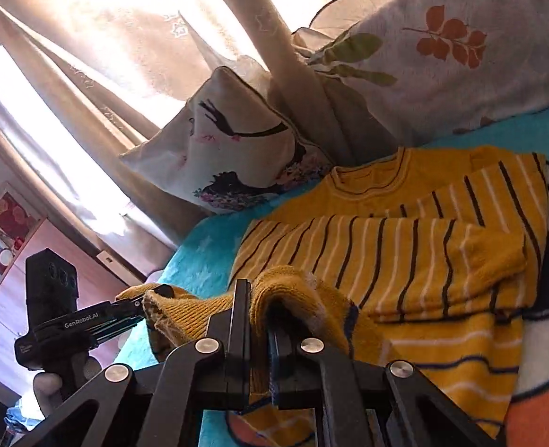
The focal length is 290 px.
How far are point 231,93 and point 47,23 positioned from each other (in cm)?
54.0

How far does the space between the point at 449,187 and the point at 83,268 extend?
1987 mm

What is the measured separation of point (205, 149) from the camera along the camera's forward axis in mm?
440

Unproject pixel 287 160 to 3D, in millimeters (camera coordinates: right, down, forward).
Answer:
(22, -103, 474)

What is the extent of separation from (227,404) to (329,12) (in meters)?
0.368

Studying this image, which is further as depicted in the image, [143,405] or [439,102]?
[439,102]

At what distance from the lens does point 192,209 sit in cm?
79.8

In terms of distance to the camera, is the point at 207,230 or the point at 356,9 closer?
the point at 356,9

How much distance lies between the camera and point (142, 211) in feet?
2.382

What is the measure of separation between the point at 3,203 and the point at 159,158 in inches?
81.24

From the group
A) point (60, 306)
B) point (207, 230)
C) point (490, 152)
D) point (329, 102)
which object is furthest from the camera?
point (207, 230)

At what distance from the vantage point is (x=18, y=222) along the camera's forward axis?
1541mm

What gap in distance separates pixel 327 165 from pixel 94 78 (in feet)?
1.838

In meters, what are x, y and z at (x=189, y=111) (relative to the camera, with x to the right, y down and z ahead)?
(-0.131, -0.174, 0.418)

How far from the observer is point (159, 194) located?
743 mm

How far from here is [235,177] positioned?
0.496 m

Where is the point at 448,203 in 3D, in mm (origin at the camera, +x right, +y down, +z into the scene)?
(177, -18, 258)

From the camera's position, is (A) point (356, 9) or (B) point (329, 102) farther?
(B) point (329, 102)

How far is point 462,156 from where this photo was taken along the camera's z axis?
0.905 feet

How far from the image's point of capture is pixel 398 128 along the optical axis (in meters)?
0.373

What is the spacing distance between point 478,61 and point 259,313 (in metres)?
0.330

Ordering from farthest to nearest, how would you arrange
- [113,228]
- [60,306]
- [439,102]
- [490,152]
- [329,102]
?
[113,228], [329,102], [439,102], [490,152], [60,306]

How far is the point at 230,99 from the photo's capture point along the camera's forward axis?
1.187 feet
